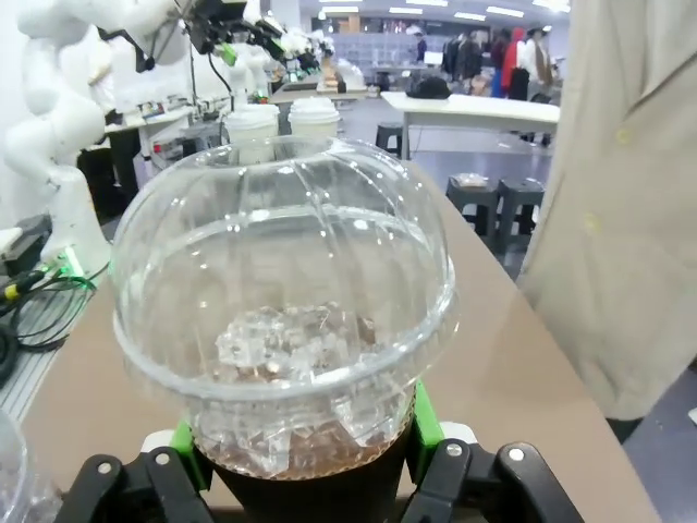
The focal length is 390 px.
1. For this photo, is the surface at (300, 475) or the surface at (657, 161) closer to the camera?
The surface at (300, 475)
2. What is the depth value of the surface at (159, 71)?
Around 6.8 feet
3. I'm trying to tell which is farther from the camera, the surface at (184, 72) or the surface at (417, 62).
The surface at (417, 62)
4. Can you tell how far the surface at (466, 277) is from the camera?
Around 1.7 feet
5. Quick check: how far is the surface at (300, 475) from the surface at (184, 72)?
Around 9.0 feet
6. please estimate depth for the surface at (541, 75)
Around 14.4 feet
